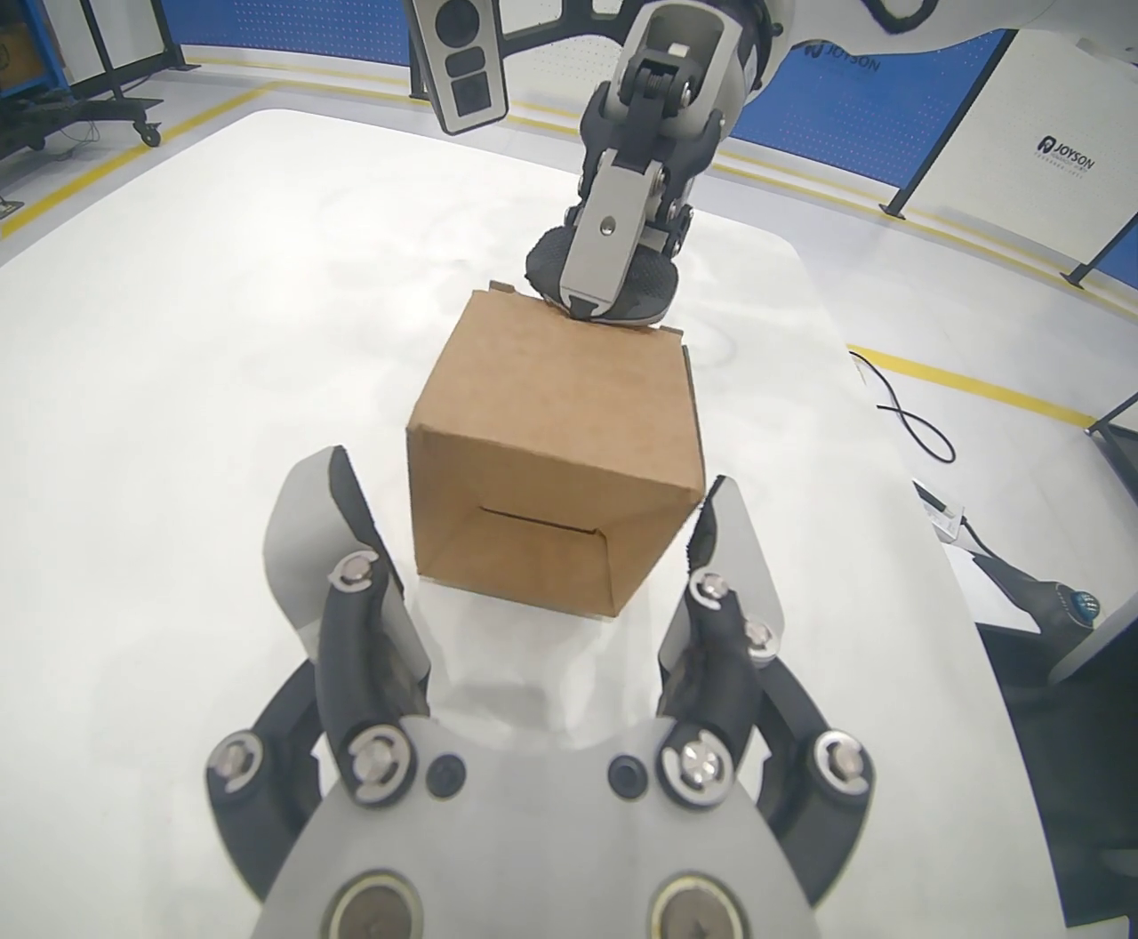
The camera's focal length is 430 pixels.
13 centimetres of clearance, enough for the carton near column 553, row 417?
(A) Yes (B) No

A

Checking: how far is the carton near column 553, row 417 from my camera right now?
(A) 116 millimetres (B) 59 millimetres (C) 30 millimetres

A

